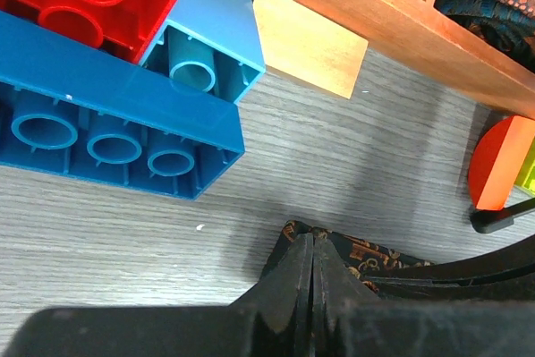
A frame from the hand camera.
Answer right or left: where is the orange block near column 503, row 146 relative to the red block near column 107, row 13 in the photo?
right
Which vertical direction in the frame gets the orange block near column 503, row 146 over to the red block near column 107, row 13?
up
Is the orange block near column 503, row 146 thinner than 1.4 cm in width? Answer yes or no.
no
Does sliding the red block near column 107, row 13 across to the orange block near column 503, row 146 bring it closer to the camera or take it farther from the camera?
farther
